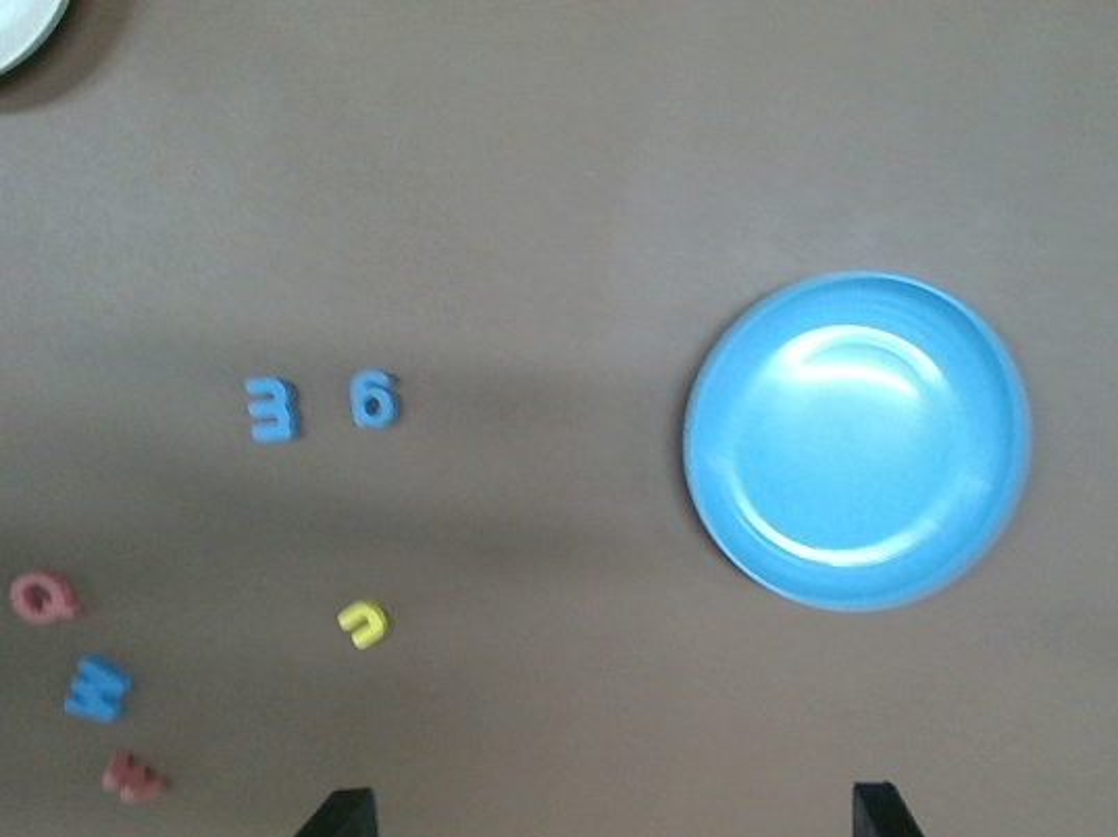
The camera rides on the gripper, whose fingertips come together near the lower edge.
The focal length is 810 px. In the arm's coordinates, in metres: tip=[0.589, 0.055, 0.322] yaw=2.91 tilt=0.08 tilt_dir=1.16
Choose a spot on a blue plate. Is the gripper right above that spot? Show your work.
Blue plate: pixel (858, 440)
Spot straight below the gripper: (655, 492)
Error right in the image: about 0.121 m
Error up in the image: about 0.031 m
Image right, in the arm's axes = (cos(yaw), sin(yaw)) = (cos(2.91), sin(2.91)) = (-0.973, 0.230)
Image up, in the arm's axes = (-sin(yaw), cos(yaw)) = (-0.230, -0.973)
Move = error right * image right + error up * image up = 0.121 * (-0.973, 0.230) + 0.031 * (-0.230, -0.973) = (-0.125, -0.002) m
Goal = tip + move = (0.589, 0.055) + (-0.125, -0.002) = (0.464, 0.053) m
Length of the move = sqrt((-0.125)^2 + (-0.002)^2) = 0.125 m
Lined up (within 0.02 m)? 0.125 >= 0.02, so no
